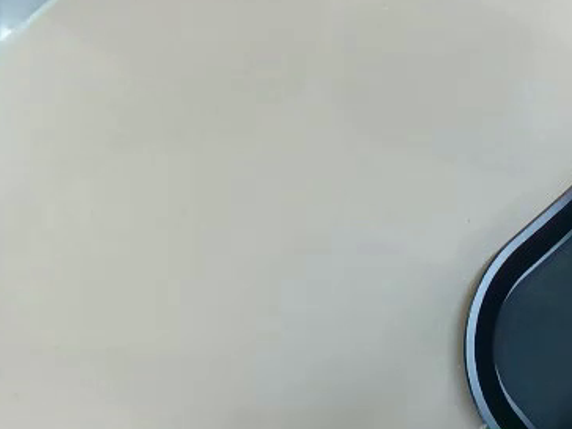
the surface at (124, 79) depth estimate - 30.0 cm
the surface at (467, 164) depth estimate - 25.4 cm
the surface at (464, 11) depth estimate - 27.5 cm
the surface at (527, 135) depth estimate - 25.2 cm
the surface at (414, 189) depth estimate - 25.5 cm
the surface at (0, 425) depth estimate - 26.3 cm
